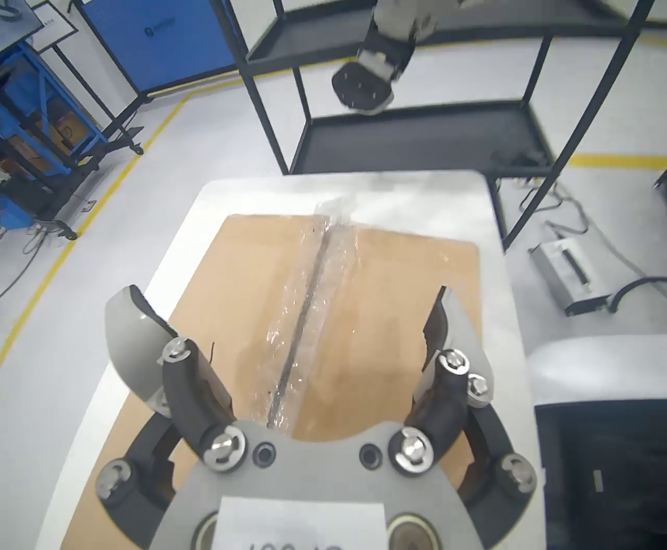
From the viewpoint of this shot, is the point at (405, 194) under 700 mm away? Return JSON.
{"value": true}
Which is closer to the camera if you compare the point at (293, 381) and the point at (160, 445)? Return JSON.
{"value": "point at (160, 445)"}
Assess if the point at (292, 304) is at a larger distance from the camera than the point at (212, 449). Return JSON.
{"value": true}
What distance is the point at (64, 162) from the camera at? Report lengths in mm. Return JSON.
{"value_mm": 1941}
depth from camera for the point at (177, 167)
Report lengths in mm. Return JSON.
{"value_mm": 1912}
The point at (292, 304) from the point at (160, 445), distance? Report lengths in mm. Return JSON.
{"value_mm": 121}
